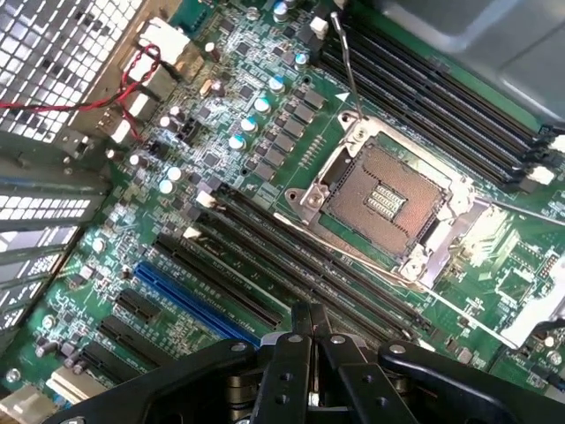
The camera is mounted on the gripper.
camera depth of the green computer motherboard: 0.200 meters
